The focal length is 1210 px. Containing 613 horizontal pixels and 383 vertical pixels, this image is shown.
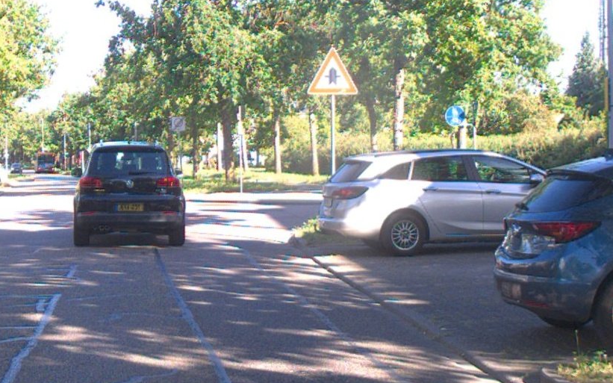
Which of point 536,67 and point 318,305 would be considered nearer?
point 318,305

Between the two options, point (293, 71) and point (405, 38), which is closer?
point (405, 38)

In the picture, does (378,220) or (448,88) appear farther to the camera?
(448,88)

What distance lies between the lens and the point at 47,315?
11.2 m

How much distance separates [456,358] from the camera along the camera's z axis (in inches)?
374

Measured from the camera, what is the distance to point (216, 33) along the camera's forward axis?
47.2m

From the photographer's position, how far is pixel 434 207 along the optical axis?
706 inches

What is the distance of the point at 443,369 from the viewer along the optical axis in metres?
8.88

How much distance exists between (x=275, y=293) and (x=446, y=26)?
9942mm

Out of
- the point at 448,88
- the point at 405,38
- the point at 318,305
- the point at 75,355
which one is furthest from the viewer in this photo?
the point at 448,88

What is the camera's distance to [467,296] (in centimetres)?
1302

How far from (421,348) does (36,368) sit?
10.2ft

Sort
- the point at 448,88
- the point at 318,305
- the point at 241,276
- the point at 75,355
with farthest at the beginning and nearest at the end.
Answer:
the point at 448,88 → the point at 241,276 → the point at 318,305 → the point at 75,355

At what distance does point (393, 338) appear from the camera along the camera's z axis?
405 inches

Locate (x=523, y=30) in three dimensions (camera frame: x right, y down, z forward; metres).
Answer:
(7.59, -5.40, 43.42)

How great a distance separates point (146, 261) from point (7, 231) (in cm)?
804

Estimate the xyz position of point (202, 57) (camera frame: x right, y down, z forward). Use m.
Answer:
(-4.10, -5.05, 47.53)

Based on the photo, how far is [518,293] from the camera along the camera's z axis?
32.6 ft

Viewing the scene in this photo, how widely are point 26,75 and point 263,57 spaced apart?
1821 cm

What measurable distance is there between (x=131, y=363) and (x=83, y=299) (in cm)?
386

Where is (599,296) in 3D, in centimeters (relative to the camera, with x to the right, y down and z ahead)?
(216, 73, 925)

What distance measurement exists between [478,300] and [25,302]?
4633 millimetres

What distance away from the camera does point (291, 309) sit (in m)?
11.9
